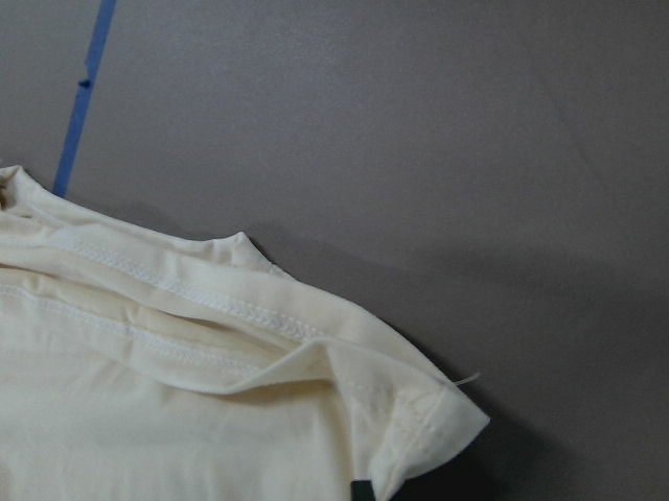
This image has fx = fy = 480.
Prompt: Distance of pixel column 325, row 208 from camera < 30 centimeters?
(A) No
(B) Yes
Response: B

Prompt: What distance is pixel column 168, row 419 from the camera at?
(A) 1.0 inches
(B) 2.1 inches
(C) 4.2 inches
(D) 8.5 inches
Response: D

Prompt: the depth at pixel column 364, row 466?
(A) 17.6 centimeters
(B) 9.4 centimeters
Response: A

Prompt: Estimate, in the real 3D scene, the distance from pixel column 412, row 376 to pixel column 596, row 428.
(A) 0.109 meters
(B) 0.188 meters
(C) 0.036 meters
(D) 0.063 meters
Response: D

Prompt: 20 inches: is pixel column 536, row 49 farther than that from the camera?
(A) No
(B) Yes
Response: A

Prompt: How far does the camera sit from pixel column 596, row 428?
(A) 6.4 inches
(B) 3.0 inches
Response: A

